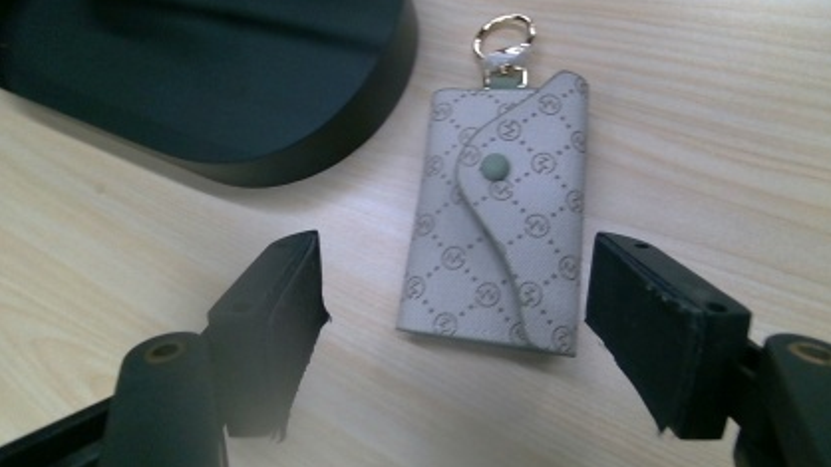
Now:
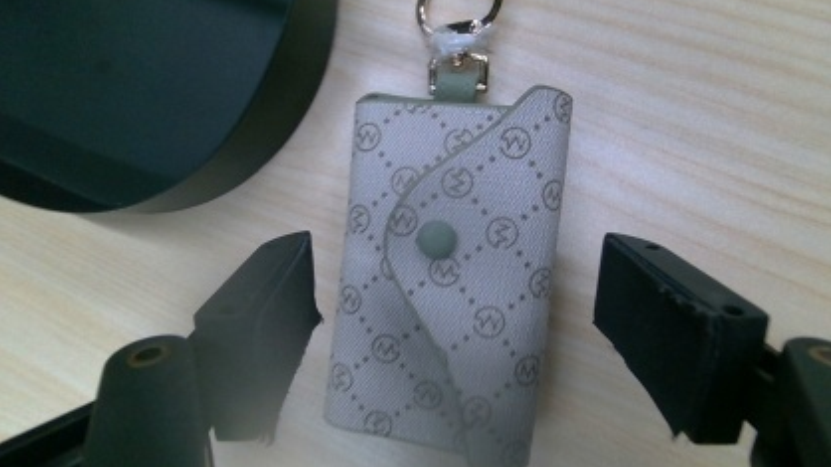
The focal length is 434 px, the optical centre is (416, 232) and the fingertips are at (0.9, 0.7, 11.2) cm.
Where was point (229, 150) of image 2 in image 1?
[329, 132]
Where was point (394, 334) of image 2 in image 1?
[460, 245]
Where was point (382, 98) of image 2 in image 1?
[452, 89]
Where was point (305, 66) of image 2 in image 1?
[395, 75]
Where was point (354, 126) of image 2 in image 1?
[431, 109]
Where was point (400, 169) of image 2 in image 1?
[465, 129]
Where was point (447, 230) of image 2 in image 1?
[503, 161]
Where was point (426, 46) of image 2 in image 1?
[480, 67]
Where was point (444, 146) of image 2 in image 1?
[498, 112]
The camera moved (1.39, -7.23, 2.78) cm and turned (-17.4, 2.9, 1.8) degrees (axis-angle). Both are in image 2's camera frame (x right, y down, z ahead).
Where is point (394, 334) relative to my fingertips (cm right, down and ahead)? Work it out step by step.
Same point in image 1: (460, 245)
Lens distortion: small
With the camera's turn undone = (460, 245) rotated by (17.4, -2.9, -1.8) degrees = (437, 109)
Parallax in y = 109 - 334 = -225 px
Pixels from centre = 109 - 232 = -123 px
Depth = (focal length * move down - pixels from centre * move ahead) / parallax = (434 * (-7.23) - (-123) * 2.78) / (-225) = (-3137.82 - (-341.94)) / (-225) = -2795.88 / (-225) = 12.4 cm
Right of the camera = (x - centre x) * depth / focal length = (394 - 416) * 12.4 / 434 = -0.6 cm
Down from the camera = (y - centre y) * depth / focal length = (334 - 232) * 12.4 / 434 = 2.9 cm
Offset = (right, down, depth) - fingertips = (-0.6, 2.9, 12.4) - (0.9, 0.7, 11.2) = (-1.5, 2.2, 1.2) cm
Between the fingers? no
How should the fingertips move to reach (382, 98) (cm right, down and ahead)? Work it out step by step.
Same point in image 1: (452, 89)
Lens distortion: small
With the camera's turn undone = (452, 89) rotated by (17.4, -2.9, -1.8) degrees = (426, -79)
Parallax in y = -79 - 98 = -177 px
Pixels from centre = -79 - 232 = -311 px
Depth = (focal length * move down - pixels from centre * move ahead) / parallax = (434 * (-7.23) - (-311) * 2.78) / (-177) = (-3137.82 - (-864.58)) / (-177) = -2273.24 / (-177) = 12.8 cm
Right of the camera = (x - centre x) * depth / focal length = (382 - 416) * 12.8 / 434 = -1.0 cm
Down from the camera = (y - centre y) * depth / focal length = (98 - 232) * 12.8 / 434 = -4.0 cm
Offset = (right, down, depth) - fingertips = (-1.0, -4.0, 12.8) - (0.9, 0.7, 11.2) = (-1.9, -4.7, 1.6) cm
Between the fingers? no
